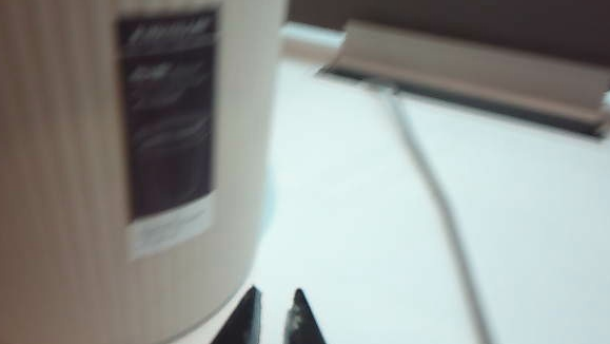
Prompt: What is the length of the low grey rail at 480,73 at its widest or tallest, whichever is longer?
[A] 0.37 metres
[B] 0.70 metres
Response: [A] 0.37 metres

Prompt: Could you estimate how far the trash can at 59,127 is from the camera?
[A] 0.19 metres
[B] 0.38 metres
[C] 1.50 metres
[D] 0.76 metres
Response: [A] 0.19 metres

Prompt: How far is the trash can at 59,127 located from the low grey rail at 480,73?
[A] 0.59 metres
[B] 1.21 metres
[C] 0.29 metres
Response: [A] 0.59 metres

